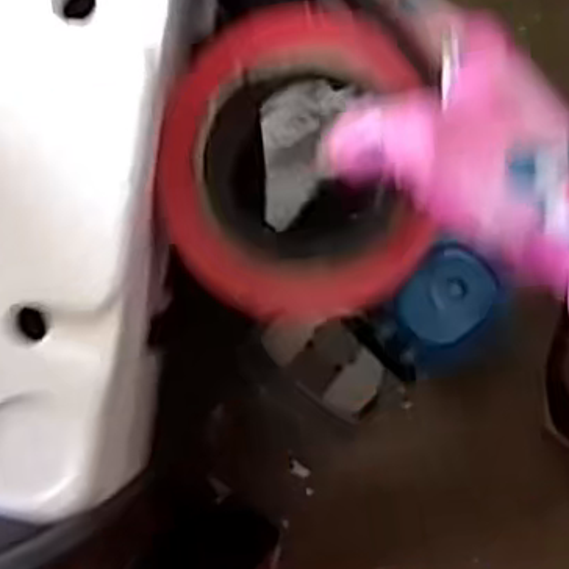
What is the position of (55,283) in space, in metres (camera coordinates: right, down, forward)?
(-0.084, 0.000, 0.381)

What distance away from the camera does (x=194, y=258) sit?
1.293 feet

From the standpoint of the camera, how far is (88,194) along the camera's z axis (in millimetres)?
376

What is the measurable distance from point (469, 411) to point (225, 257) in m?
0.435

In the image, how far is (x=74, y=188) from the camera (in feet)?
1.235

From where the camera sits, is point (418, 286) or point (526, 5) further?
point (526, 5)

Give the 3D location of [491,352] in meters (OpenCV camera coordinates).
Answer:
(0.152, 0.051, 0.772)

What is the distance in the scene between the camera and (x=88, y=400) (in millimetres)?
382

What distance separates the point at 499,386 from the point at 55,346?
0.464m

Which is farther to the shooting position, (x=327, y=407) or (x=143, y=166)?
(x=327, y=407)

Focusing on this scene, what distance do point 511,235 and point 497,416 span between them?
0.447 metres

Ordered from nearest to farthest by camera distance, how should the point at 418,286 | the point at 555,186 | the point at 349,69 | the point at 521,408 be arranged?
the point at 555,186
the point at 349,69
the point at 418,286
the point at 521,408

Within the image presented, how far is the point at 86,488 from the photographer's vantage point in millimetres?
385

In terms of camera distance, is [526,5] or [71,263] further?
[526,5]

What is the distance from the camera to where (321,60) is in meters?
0.388

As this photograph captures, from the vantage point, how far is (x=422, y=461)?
795mm

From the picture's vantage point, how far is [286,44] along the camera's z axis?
0.388 metres

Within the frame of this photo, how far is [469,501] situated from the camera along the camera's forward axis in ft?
2.593

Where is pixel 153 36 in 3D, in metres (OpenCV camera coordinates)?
(-0.047, -0.089, 0.381)

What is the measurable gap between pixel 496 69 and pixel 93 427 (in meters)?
0.193

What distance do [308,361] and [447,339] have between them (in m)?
0.103

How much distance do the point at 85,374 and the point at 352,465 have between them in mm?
451

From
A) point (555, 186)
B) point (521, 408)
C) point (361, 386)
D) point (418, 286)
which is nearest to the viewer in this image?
point (555, 186)
